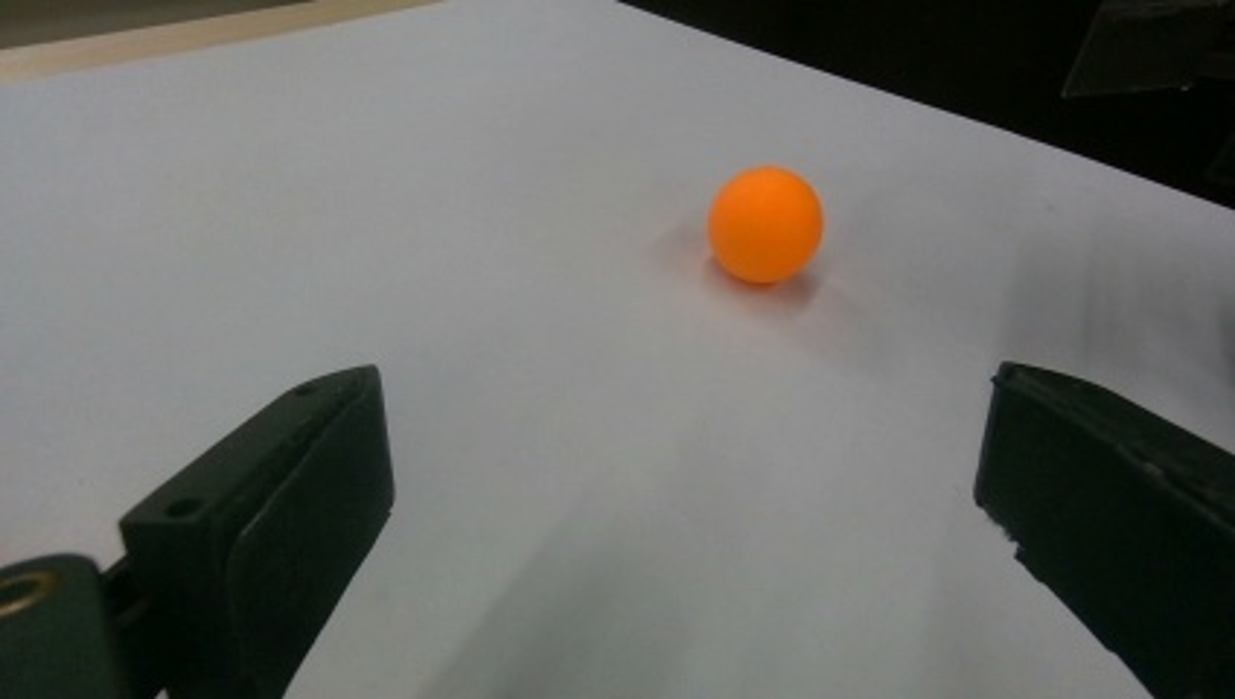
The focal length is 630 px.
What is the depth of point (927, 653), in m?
0.140
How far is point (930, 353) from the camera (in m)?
0.218
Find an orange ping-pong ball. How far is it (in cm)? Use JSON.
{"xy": [764, 219], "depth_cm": 20.8}
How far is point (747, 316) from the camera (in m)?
0.220
